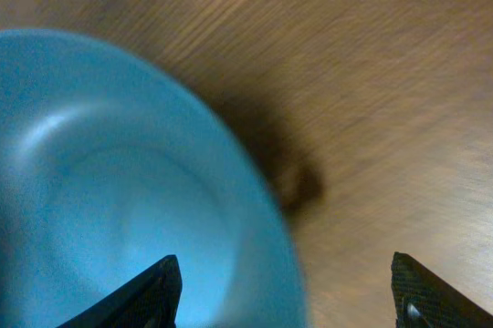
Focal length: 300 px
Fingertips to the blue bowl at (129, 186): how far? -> 10.1 cm
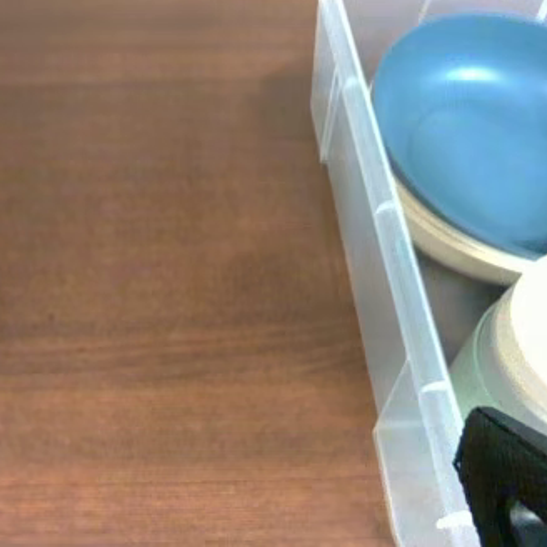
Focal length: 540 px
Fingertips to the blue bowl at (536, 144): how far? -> 40.1 cm
